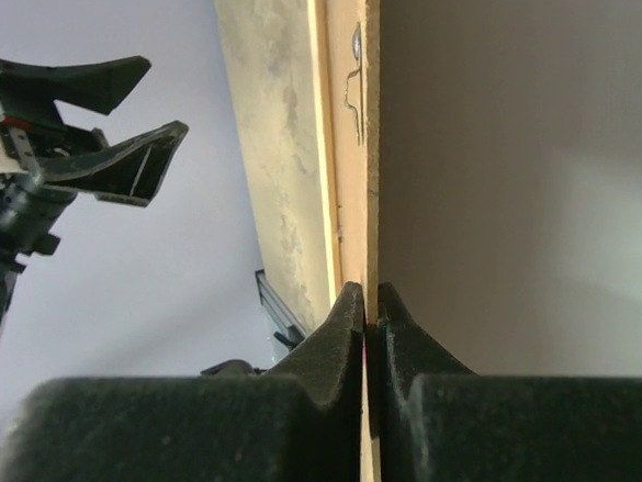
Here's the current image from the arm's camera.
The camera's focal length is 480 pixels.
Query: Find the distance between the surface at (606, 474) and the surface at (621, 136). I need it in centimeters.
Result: 17.5 centimeters
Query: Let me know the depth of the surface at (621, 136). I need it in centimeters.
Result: 16.6 centimeters
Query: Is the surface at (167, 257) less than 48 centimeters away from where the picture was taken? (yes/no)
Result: no
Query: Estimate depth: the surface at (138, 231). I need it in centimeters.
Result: 81.1 centimeters
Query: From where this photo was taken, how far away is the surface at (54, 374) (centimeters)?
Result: 83.0 centimeters
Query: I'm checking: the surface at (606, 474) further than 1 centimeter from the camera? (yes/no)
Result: yes
